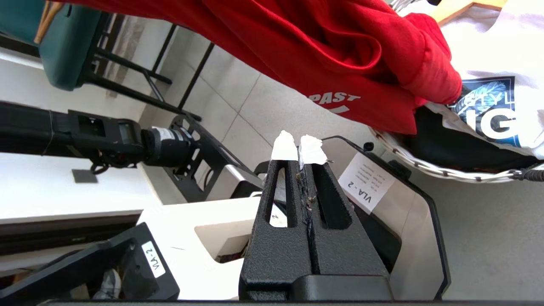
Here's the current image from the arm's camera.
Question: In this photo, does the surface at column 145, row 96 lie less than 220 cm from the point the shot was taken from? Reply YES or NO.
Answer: YES

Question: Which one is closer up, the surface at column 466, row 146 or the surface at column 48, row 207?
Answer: surface at column 466, row 146

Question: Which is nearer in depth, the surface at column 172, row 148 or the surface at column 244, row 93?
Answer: surface at column 172, row 148

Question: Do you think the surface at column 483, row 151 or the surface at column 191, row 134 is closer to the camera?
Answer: surface at column 483, row 151

